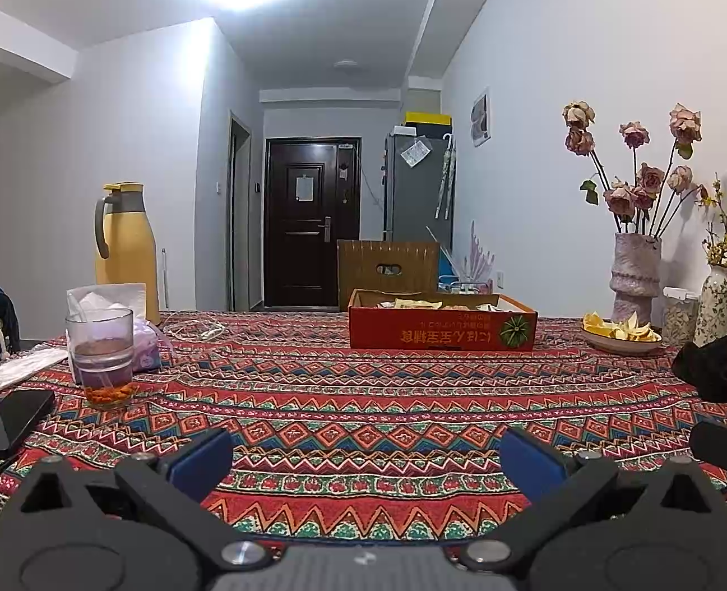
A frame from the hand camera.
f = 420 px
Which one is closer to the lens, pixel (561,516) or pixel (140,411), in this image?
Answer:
pixel (561,516)
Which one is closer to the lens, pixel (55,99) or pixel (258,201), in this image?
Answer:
pixel (55,99)
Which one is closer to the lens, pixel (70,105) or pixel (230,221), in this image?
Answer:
pixel (70,105)
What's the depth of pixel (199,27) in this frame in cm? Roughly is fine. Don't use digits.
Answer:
two hundred sixty-five centimetres
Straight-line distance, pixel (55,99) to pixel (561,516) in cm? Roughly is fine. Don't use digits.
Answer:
four hundred seventeen centimetres
